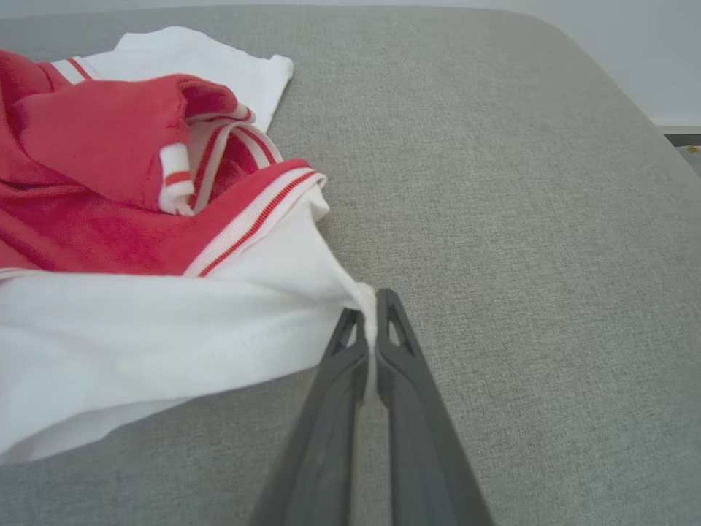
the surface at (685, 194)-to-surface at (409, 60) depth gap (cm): 6.8
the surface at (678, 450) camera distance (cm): 14.1
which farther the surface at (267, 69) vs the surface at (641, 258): surface at (267, 69)
